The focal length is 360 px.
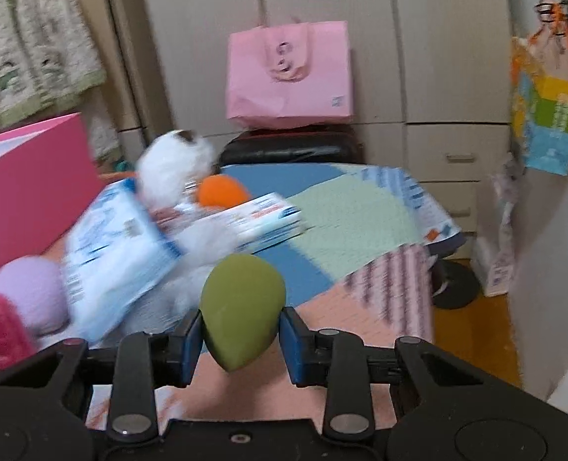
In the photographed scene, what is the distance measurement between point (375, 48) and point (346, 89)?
195mm

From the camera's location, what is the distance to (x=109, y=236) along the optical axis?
0.219 meters

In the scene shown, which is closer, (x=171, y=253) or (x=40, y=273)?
(x=171, y=253)

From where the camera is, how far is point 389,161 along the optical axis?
41.55 inches

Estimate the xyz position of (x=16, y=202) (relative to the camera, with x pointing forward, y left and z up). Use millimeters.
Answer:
(275, 246, 28)

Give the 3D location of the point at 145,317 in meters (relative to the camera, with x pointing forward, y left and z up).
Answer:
(0.193, 0.077, -0.049)

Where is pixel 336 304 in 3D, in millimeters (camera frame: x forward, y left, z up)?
(221, -32, -45)

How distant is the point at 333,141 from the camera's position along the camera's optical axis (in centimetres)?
86.2

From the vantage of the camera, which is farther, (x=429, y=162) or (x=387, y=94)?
(x=429, y=162)

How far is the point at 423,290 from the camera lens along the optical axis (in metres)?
0.227

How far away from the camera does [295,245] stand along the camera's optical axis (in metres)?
0.280

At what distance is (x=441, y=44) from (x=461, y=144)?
29.5 cm

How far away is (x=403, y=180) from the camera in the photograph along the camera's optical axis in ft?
1.245

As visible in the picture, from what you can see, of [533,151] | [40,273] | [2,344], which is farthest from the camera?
[533,151]

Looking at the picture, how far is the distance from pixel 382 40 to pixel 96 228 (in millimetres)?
905

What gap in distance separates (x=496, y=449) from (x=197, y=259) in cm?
18.4

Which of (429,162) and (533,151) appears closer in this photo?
(533,151)

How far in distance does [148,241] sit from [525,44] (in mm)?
795

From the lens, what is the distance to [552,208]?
0.696 m

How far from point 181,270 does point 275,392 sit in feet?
0.278

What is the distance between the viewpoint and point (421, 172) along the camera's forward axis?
3.466ft

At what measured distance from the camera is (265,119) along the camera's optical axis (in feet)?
2.917

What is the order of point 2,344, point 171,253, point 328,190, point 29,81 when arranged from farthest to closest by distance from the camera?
point 29,81, point 328,190, point 171,253, point 2,344
